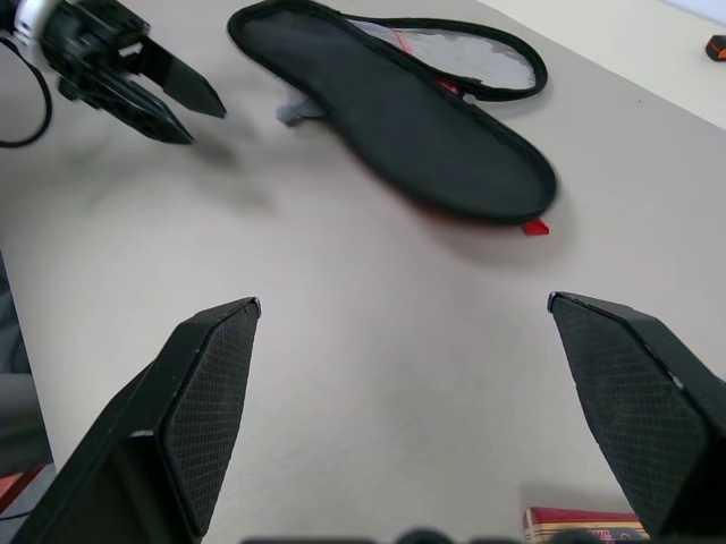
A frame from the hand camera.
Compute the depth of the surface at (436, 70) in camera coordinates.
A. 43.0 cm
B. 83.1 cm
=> A
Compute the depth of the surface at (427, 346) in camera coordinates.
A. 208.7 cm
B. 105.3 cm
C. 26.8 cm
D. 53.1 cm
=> C
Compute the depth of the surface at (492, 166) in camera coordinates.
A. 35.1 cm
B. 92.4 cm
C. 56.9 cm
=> A
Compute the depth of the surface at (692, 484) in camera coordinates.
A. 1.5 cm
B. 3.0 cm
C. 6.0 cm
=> C
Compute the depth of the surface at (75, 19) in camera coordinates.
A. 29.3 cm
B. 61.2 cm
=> A
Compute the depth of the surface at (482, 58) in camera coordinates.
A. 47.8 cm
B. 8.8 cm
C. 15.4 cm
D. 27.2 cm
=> A
